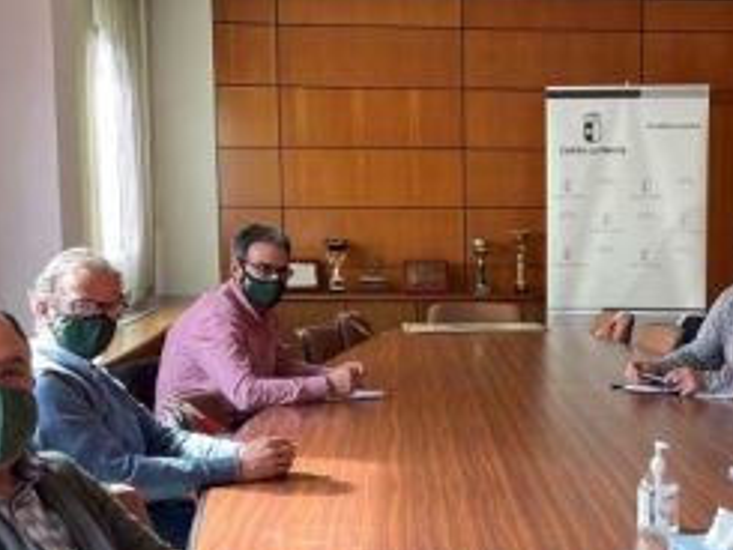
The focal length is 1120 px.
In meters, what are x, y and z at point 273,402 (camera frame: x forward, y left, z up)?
(3.88, 0.30, -0.43)

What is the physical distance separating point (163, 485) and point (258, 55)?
229 inches

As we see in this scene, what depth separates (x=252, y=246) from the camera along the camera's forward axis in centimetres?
418

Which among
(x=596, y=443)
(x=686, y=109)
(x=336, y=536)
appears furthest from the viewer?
(x=686, y=109)

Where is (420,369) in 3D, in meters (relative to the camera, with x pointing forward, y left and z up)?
(4.50, -0.22, -0.37)

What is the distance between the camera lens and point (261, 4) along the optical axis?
326 inches

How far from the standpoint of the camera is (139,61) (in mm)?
7768

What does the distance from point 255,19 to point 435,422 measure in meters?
5.44

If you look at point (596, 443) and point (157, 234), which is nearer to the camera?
point (596, 443)

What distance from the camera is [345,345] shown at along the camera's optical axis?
5.94 m

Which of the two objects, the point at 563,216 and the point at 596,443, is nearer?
the point at 596,443

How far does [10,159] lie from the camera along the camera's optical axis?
14.3 ft

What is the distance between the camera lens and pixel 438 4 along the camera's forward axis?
8.25 meters

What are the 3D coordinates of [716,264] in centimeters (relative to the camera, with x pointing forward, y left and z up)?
(821, -264, 8)

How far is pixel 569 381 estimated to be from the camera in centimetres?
409

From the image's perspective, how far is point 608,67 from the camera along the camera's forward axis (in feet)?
27.0

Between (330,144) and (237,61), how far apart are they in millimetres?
872

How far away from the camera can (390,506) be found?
256cm

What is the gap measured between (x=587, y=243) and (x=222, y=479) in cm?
531

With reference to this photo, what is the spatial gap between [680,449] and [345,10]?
19.3ft

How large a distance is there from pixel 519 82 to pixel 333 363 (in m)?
4.01

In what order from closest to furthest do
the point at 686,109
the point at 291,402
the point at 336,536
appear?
the point at 336,536 < the point at 291,402 < the point at 686,109

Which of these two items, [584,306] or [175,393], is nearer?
[175,393]
